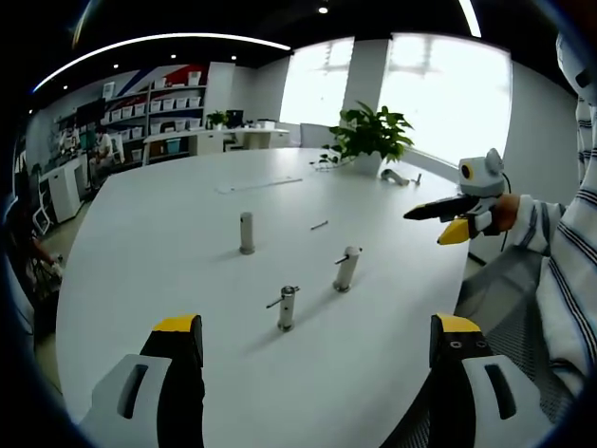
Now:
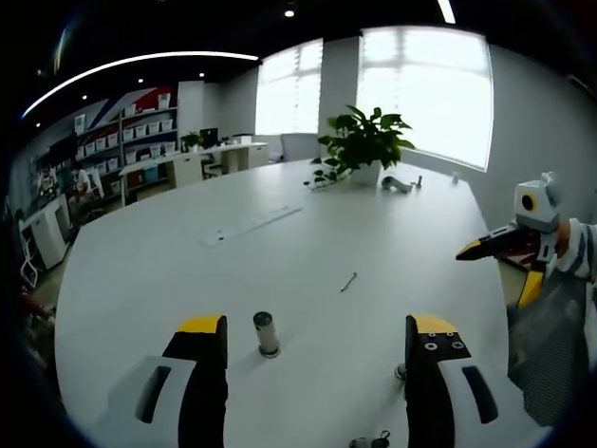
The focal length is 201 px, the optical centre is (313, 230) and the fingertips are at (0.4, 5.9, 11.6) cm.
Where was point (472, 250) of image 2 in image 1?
[418, 210]
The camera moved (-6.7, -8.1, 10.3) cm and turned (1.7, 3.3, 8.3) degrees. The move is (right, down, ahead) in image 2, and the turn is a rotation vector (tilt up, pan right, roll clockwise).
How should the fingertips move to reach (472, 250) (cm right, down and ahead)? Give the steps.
In image 1: (418, 210)
Lens distortion: too large to triangulate
Depth ~ 23.1 cm
Right of the camera ~ 23.8 cm
Down from the camera ~ 3.0 cm
Offset = (right, down, depth) - fingertips = (23.8, 3.0, 23.1) - (0.4, 5.9, 11.6) = (23.4, -2.9, 11.5) cm
Between the fingers? no
